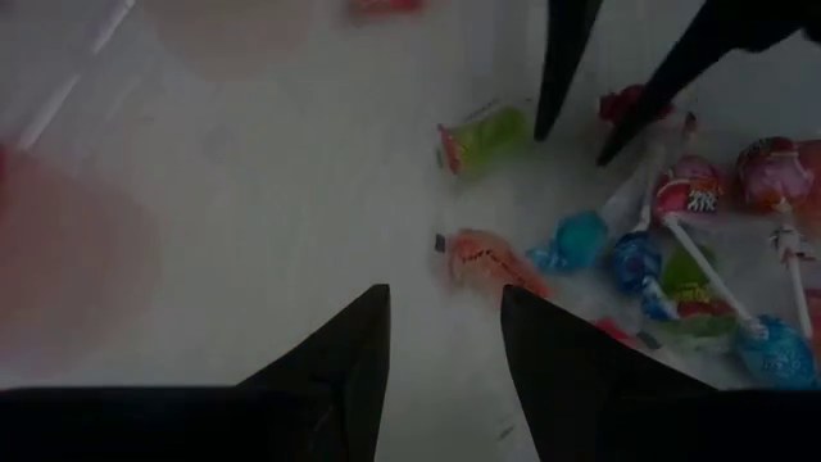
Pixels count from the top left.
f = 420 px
Prompt: How far must the fingertips go to be at the orange candy at pixel <488, 262>, in cm?
Response: 7.9 cm

